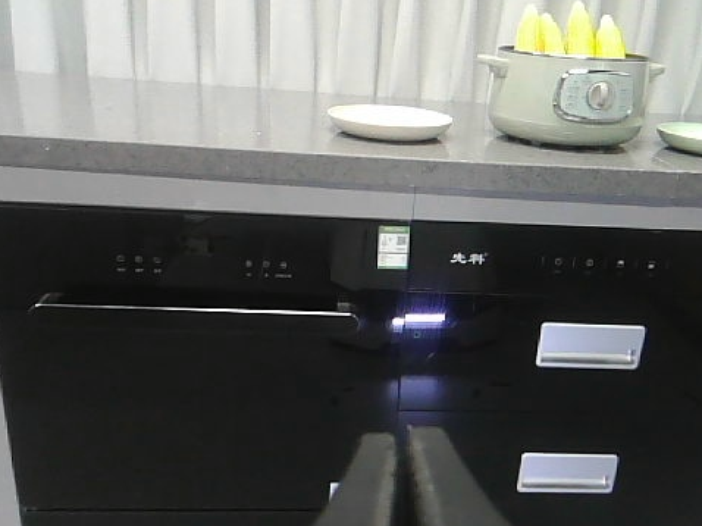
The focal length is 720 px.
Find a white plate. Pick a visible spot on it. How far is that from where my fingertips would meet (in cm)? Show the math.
Where the fingertips would meet: pixel (398, 477), depth ≈ 12.0 cm
White plate: pixel (373, 128), depth ≈ 105.5 cm
Ahead = object depth - fingertip depth = 105.5 - 12.0 = 93.5 cm
Right of the fingertips ≈ -3.4 cm
Down from the fingertips ≈ -27.5 cm
Total distance = sqrt(ahead^2 + right^2 + down^2) = sqrt(93.5^2 + (-3.4)^2 + (-27.5)^2) = 97.5 cm
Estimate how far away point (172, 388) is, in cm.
109.2
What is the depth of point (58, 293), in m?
1.020
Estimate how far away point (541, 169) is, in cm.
100.1
